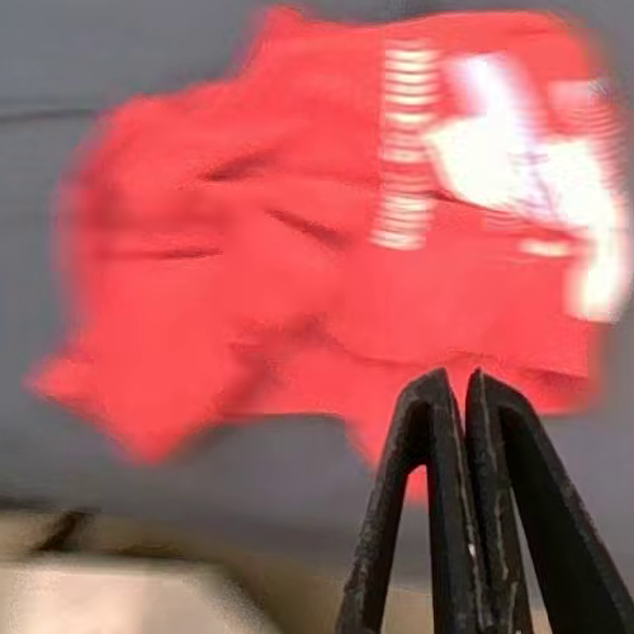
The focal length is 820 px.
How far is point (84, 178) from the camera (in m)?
0.421
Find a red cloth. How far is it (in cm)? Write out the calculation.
Location: (298, 265)
Opposite edges: (61, 233), (632, 233)
Apparent size = 632 - 61 = 571 px
Physical size ≈ 29.1 cm
Depth = focal length * physical size / apparent size = 820 * 29.1 / 571 = 41.8 cm
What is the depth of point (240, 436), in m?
0.452
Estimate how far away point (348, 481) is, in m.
0.455
